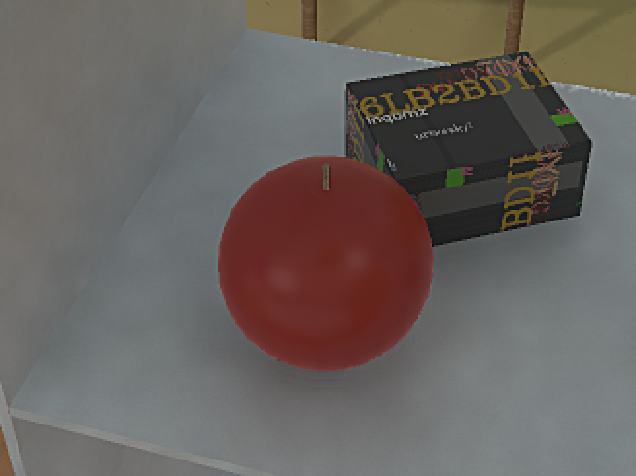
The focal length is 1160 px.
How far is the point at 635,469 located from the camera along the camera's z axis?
416 mm

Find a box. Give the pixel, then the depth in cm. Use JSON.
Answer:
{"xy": [473, 144], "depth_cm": 47.4}

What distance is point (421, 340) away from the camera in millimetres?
458

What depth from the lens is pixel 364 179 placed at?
417 millimetres

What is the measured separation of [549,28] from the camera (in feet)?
7.510

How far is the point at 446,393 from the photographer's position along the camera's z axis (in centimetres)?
44.0

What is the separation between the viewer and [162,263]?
489 millimetres

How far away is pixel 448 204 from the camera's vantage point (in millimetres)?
478
